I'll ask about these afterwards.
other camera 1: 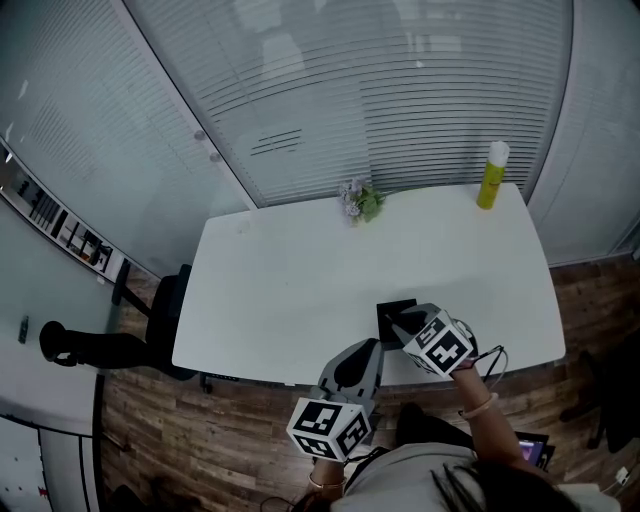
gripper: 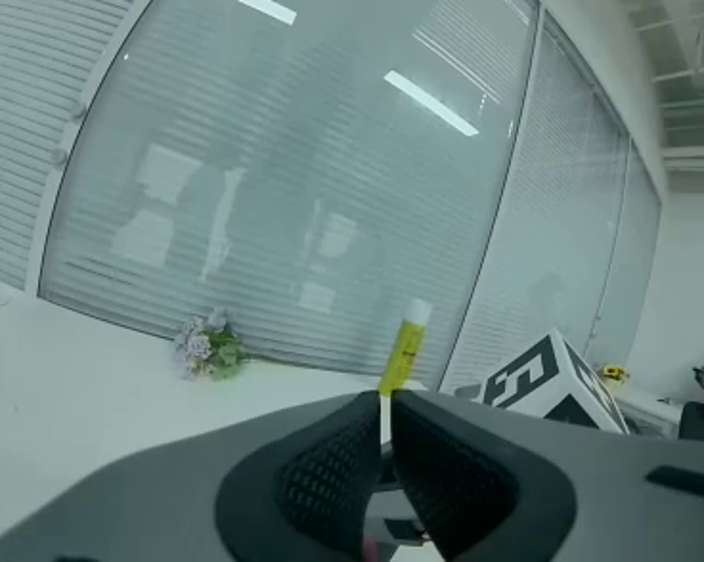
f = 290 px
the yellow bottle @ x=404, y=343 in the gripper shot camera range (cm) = 65
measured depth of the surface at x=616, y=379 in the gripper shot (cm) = 146
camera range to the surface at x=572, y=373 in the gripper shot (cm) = 10
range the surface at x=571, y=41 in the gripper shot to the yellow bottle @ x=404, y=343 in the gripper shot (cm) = 154
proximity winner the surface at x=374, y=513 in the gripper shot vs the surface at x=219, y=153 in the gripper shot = surface at x=374, y=513 in the gripper shot
